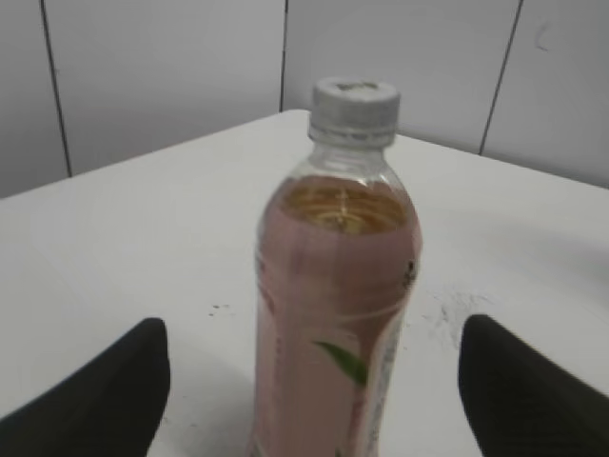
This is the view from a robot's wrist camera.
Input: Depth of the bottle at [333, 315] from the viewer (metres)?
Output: I'd estimate 0.160 m.
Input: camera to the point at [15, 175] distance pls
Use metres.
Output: Roughly 0.611 m.
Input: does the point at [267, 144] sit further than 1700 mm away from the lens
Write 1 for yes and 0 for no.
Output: 0
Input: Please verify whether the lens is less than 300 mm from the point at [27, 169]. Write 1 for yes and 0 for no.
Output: 0
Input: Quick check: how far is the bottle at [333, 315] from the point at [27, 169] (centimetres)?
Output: About 59.9 cm apart.
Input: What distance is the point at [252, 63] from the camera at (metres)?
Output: The camera is 0.840 m from the point at [252, 63].
